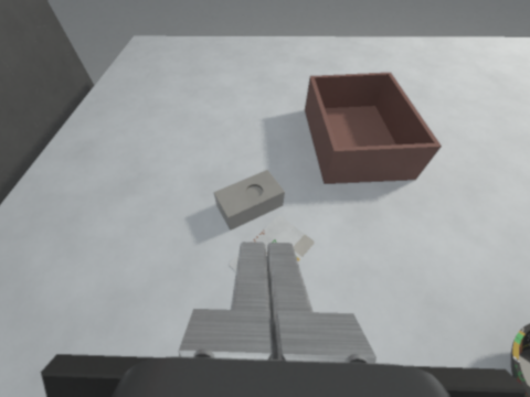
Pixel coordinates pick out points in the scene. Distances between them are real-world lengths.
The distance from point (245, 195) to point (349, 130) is 211 mm.
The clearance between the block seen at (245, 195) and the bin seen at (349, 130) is 65 mm.
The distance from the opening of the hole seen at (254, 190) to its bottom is 4 mm.
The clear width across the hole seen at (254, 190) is 20 mm.
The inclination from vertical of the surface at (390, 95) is 0 deg.
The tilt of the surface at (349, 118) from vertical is 90 deg.
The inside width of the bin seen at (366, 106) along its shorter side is 112 mm.
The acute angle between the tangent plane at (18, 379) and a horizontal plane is 0 deg.
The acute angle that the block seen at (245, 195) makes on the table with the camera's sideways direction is 30 deg.
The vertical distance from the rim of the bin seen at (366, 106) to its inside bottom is 55 mm.
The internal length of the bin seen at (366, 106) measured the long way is 152 mm.
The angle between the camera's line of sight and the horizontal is 54 deg.
